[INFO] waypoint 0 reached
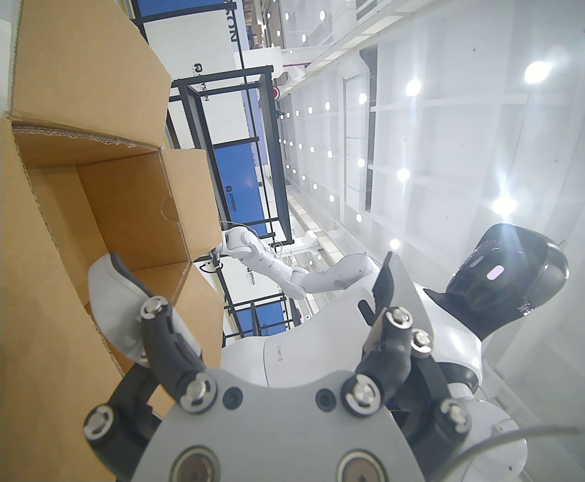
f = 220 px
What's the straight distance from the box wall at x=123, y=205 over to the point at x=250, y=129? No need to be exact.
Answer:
2.7 m
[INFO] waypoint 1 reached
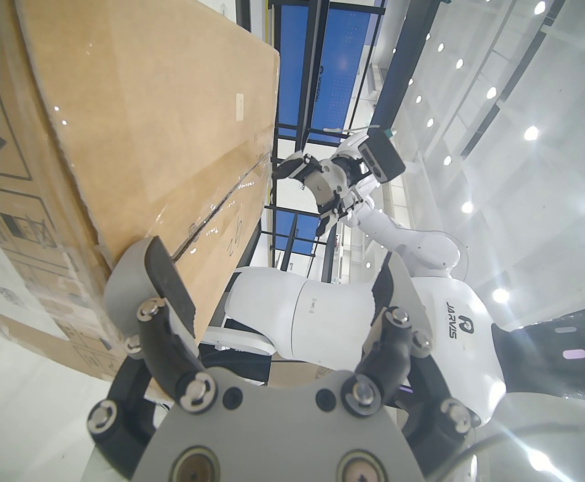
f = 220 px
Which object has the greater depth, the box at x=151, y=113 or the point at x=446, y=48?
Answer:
the point at x=446, y=48
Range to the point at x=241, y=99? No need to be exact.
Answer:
0.2 m
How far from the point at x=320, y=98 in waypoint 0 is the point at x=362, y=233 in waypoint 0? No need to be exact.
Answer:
4.7 m
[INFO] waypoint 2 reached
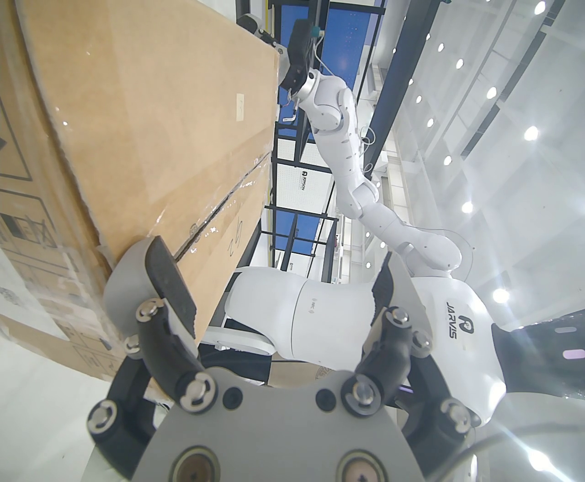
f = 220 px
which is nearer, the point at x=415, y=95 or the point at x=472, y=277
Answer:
the point at x=472, y=277
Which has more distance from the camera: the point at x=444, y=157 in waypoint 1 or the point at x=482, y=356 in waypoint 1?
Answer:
the point at x=444, y=157 in waypoint 1
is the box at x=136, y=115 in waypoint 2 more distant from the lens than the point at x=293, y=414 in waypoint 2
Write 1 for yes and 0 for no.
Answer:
1
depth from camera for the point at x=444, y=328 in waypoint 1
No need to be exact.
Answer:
0.4 m
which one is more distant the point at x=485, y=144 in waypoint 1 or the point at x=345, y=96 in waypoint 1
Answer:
the point at x=485, y=144 in waypoint 1
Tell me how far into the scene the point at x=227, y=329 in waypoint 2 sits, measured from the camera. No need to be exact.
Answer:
0.6 m
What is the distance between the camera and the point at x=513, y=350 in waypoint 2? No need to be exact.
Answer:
0.4 m
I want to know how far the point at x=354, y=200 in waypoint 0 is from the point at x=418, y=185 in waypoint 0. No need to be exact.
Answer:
2.2 m
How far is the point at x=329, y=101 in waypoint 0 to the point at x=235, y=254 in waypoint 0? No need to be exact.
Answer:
7.8 m
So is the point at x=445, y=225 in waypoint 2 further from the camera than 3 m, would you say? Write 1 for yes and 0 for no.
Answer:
1
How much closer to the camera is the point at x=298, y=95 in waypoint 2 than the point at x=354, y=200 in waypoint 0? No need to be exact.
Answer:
6.5 m
